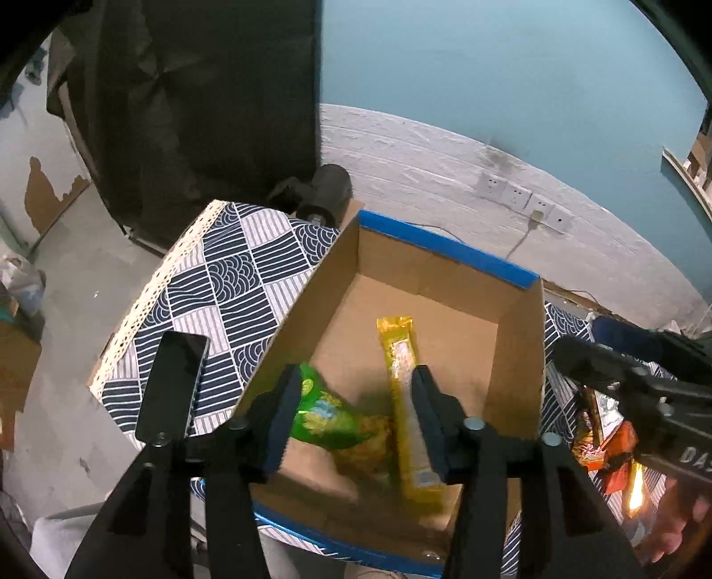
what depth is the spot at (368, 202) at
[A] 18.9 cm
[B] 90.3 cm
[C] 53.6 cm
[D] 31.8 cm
[B] 90.3 cm
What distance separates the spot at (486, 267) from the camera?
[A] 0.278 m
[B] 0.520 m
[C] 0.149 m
[A] 0.278 m
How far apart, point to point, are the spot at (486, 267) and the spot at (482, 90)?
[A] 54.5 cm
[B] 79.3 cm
[A] 54.5 cm
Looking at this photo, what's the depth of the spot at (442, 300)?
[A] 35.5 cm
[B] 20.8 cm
[A] 35.5 cm
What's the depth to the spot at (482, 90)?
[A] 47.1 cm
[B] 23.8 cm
[A] 47.1 cm
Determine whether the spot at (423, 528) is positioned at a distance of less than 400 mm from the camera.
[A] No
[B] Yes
[B] Yes
